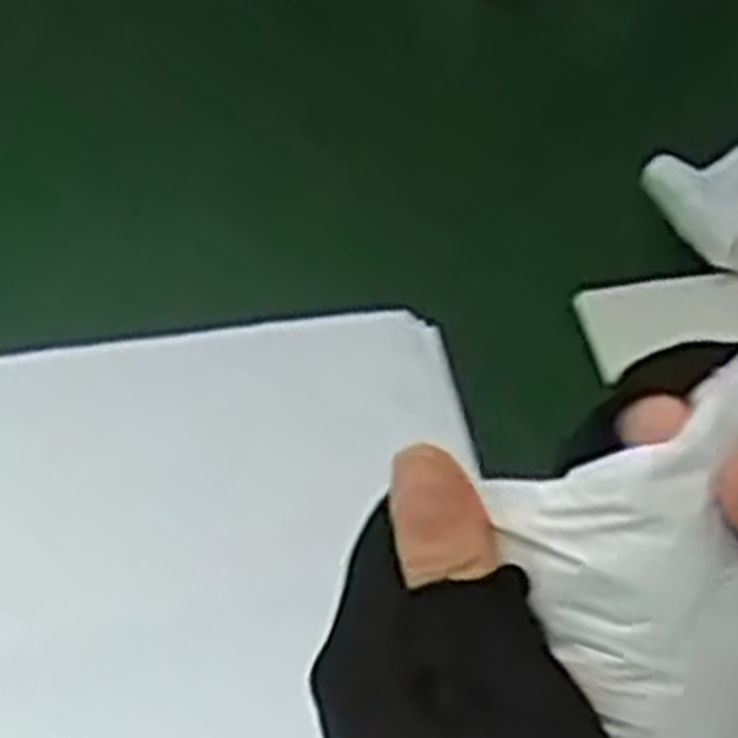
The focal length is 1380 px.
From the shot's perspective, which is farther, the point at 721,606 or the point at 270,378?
the point at 270,378

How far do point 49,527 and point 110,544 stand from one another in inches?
1.30

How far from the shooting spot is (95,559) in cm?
68.1

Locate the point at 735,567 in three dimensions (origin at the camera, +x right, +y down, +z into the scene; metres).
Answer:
(0.075, 0.041, 0.280)

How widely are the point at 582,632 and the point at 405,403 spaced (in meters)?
0.437

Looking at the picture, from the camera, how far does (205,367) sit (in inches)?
28.38

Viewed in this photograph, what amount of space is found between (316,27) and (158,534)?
740 mm

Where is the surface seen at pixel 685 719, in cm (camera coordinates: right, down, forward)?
(6.6, 7.4, 28.5)

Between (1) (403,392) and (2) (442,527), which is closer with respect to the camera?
(2) (442,527)

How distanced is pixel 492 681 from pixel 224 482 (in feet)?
1.386

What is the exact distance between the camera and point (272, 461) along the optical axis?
2.286 feet

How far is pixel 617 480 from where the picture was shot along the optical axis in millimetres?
279

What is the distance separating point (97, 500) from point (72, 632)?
0.231 feet

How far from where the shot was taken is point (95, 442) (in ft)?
2.315

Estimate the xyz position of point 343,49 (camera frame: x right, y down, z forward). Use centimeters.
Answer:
(-2.3, -29.8, 130.9)

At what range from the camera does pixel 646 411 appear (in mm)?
310

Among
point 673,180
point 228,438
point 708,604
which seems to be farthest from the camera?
point 673,180

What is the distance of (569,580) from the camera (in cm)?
28.4

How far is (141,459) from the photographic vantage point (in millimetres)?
702

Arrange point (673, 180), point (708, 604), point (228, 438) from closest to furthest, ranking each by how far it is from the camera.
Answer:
point (708, 604) → point (228, 438) → point (673, 180)

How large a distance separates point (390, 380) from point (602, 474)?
447 millimetres

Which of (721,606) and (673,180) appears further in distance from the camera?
(673,180)

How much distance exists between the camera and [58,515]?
695mm
